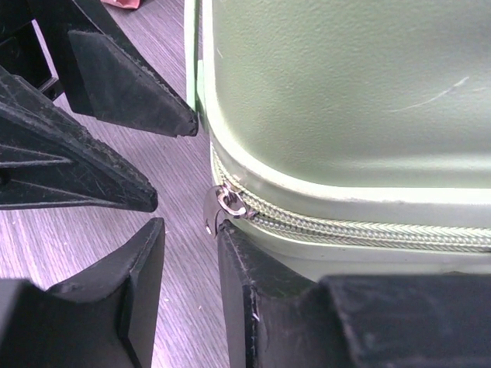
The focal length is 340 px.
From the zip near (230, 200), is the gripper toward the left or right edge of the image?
left
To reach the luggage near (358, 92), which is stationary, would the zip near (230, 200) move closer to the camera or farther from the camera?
closer
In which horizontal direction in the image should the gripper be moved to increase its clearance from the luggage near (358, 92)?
left
